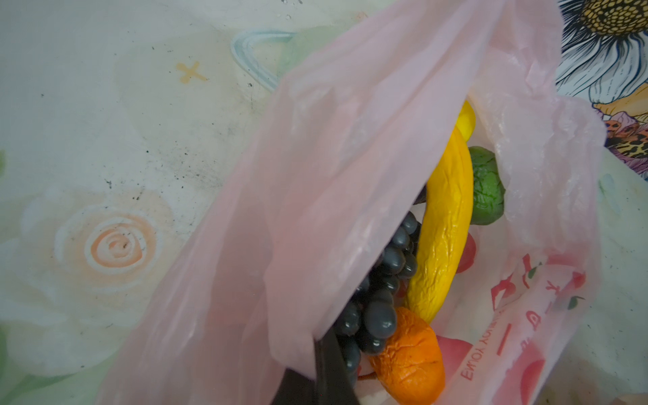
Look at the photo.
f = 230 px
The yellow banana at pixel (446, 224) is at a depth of 16.3 centimeters.
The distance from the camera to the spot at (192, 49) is 19.6 centimeters.
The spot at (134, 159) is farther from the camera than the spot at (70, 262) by 2.6 centimeters.
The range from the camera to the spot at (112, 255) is 14.0 centimeters.
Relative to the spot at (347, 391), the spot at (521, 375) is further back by 7.9 centimeters.
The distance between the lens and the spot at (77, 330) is 12.6 centimeters.
